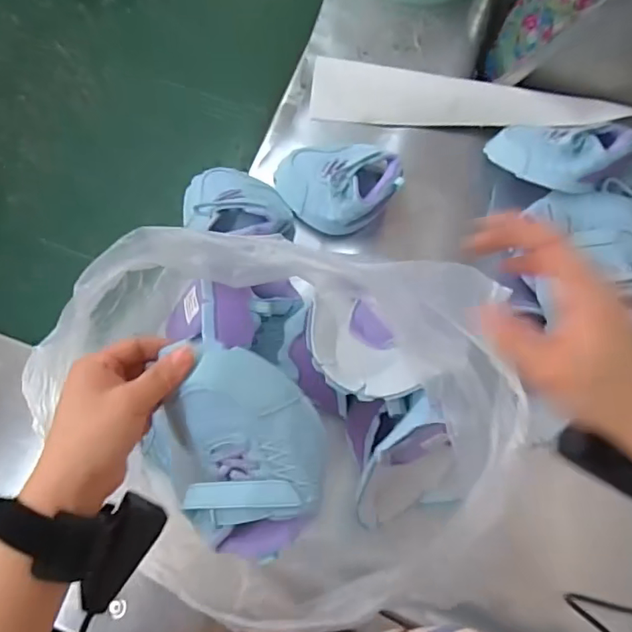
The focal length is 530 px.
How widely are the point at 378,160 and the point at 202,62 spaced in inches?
14.21

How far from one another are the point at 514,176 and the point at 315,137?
27.0 centimetres

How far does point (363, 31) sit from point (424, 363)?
0.59 m

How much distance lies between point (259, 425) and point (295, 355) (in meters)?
0.17

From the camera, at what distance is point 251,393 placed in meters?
0.36

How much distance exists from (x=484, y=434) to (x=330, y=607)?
0.18 m

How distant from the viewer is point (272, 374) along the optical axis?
37.5cm

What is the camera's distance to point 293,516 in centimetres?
36.7

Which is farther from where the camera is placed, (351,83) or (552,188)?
(351,83)

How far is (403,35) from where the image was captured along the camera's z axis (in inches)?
32.11

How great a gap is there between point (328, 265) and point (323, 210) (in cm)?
24.6

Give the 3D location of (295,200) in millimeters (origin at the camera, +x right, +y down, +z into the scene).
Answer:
(-27, -147, 675)

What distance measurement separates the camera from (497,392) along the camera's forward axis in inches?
16.83

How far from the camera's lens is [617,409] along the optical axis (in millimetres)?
294

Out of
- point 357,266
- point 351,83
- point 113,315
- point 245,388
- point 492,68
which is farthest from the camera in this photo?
point 492,68

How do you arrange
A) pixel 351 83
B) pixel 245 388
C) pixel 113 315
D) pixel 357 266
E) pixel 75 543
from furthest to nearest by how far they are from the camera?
1. pixel 351 83
2. pixel 113 315
3. pixel 357 266
4. pixel 245 388
5. pixel 75 543

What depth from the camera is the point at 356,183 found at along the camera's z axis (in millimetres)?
631

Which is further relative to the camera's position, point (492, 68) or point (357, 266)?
point (492, 68)

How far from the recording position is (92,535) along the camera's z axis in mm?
316

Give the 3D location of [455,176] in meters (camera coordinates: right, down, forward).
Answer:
(0.185, -0.186, 0.716)

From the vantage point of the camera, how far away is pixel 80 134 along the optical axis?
2.478 feet

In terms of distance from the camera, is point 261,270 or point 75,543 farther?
point 261,270

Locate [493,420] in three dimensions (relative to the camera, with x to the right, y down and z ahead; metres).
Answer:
(0.137, 0.081, 0.423)
